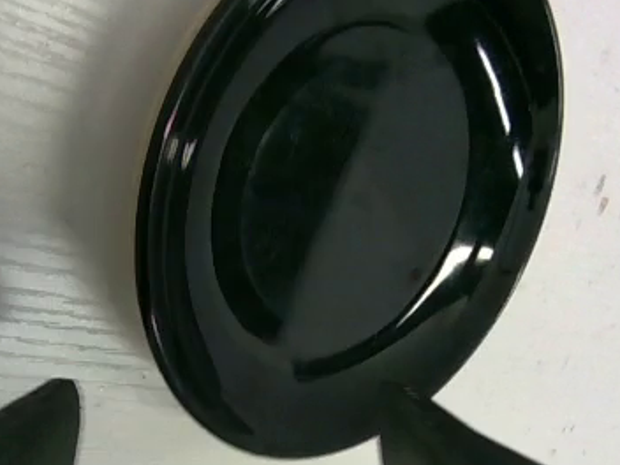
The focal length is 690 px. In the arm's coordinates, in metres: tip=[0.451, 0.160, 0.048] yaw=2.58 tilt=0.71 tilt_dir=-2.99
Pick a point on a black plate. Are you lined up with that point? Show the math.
Black plate: at (347, 175)
Where the gripper would land if lowered vertically: (175, 349)
Gap right in the picture: about 0.060 m
Gap up in the picture: about 0.032 m
Picture right, in the arm's axes = (cos(yaw), sin(yaw)) = (cos(2.58), sin(2.58)) = (-0.846, 0.533)
Picture up, in the arm's axes = (-sin(yaw), cos(yaw)) = (-0.533, -0.846)
Move = gap right * picture right + gap up * picture up = 0.060 * (-0.846, 0.533) + 0.032 * (-0.533, -0.846) = (-0.068, 0.005) m
Goal = tip + move = (0.451, 0.160) + (-0.068, 0.005) = (0.383, 0.165) m
Distance to move = sqrt((-0.068)^2 + 0.005^2) = 0.068 m
Lined up (within 0.02 m)? 0.068 >= 0.02, so no
